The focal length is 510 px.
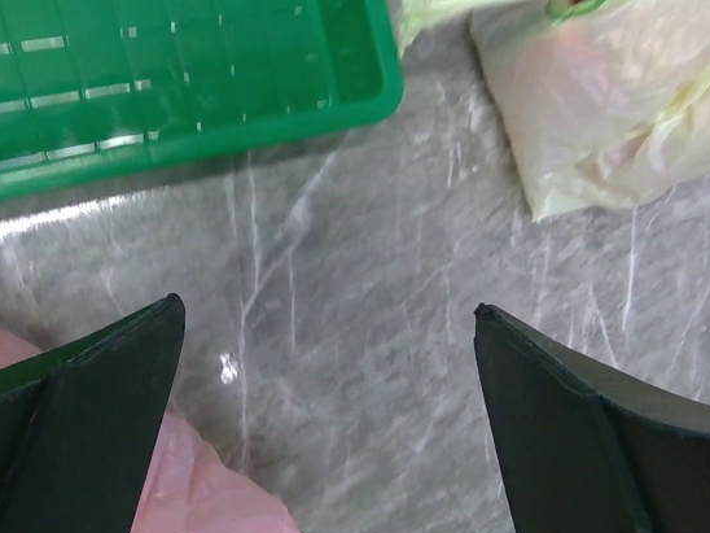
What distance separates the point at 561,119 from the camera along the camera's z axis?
0.27 meters

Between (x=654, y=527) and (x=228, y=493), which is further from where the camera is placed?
(x=228, y=493)

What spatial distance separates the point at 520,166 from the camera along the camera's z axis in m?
0.32

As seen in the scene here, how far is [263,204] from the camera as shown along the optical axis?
290 millimetres

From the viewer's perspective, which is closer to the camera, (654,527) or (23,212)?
(654,527)

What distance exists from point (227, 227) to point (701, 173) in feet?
0.91

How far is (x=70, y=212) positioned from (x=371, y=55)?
174 mm

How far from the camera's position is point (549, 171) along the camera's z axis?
30.8cm

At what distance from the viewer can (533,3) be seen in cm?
25.6

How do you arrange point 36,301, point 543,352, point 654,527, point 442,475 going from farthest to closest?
1. point 442,475
2. point 36,301
3. point 543,352
4. point 654,527

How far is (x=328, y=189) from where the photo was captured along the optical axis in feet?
0.99

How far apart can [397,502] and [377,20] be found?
289 millimetres

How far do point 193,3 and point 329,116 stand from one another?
0.357ft

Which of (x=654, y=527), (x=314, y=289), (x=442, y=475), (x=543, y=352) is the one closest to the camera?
(x=654, y=527)

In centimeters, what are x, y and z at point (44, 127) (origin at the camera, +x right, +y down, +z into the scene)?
(-15.7, -7.0, 25.0)

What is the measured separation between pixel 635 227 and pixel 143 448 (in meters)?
0.38

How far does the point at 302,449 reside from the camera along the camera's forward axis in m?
0.31

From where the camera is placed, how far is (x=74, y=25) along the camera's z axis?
0.25 m

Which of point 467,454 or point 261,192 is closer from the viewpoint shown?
point 261,192

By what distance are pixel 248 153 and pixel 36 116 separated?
0.11 metres

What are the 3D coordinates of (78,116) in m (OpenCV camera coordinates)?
(-0.142, -0.077, 0.254)

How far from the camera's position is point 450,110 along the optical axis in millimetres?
324

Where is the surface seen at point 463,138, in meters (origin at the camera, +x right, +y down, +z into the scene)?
(0.070, -0.084, 0.328)
